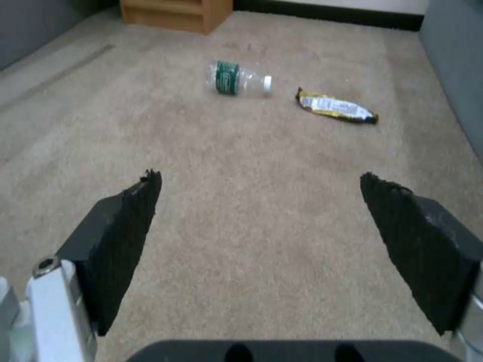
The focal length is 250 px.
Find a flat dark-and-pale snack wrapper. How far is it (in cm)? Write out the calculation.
Pixel: (336, 106)
Edge pixels: (296, 97), (377, 120)
Apparent size = √((377 - 296)² + (120 - 97)²) = 84 px
True size ≈ 19.9 cm
Depth = focal length · true size / apparent size = 250 · 19.9 / 84 = 59.2 cm
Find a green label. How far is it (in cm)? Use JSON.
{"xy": [227, 78], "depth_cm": 64.3}
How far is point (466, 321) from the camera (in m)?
0.072
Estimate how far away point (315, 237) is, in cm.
38.5
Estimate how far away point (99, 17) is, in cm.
110.9
